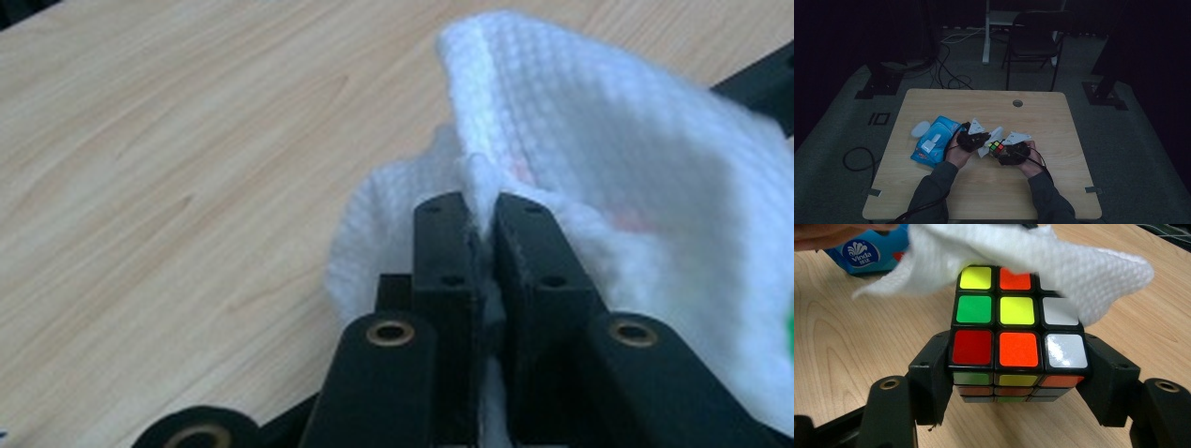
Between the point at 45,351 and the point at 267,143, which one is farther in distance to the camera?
the point at 267,143

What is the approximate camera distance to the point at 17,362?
211mm

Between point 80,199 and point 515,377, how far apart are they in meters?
0.238

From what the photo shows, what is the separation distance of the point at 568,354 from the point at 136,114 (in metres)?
0.271

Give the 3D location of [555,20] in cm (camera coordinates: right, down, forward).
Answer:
(8.7, -11.2, 30.8)

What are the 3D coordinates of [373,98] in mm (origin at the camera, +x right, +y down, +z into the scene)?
(-11, -61, 281)

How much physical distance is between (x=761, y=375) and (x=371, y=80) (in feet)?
0.788

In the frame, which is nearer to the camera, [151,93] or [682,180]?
[682,180]

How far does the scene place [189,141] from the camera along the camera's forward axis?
273 mm

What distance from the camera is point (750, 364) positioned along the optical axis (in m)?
0.077

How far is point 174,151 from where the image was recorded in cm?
27.0

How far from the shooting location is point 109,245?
0.787 feet

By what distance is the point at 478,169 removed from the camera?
0.325 ft

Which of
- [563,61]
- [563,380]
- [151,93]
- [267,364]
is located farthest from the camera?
[151,93]

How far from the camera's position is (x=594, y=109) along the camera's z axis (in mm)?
100

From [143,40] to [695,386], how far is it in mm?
338

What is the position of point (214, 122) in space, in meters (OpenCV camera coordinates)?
(-0.087, -0.049, 0.280)

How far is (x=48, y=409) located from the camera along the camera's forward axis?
0.655 feet

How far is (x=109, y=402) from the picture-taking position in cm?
20.0

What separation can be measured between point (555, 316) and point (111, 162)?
250mm

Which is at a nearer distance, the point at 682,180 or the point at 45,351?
the point at 682,180

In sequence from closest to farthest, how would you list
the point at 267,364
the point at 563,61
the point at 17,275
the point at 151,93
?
the point at 563,61 → the point at 267,364 → the point at 17,275 → the point at 151,93
